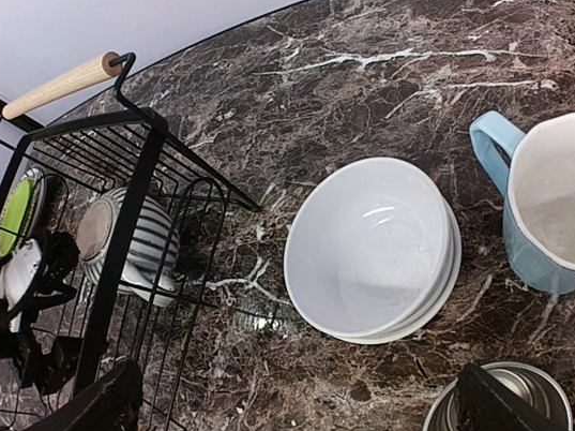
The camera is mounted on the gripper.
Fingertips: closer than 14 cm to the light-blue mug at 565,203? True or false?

False

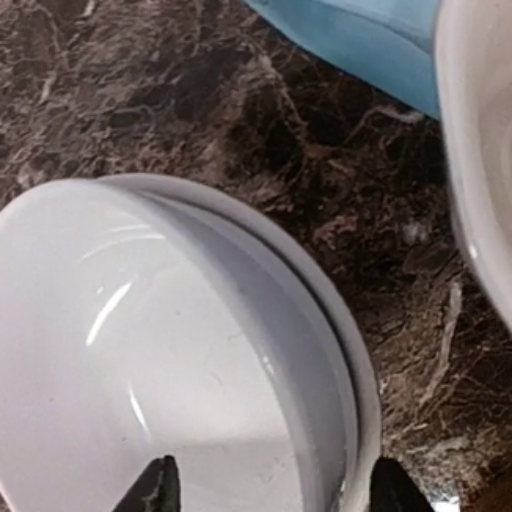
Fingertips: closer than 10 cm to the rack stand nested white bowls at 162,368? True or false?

True

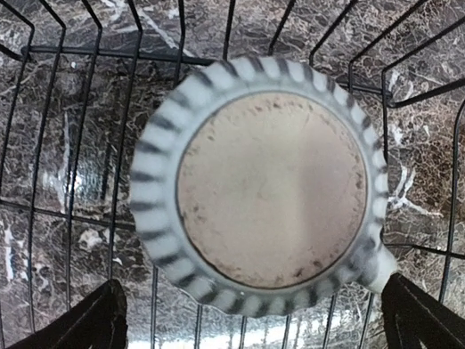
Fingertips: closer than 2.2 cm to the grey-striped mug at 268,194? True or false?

False

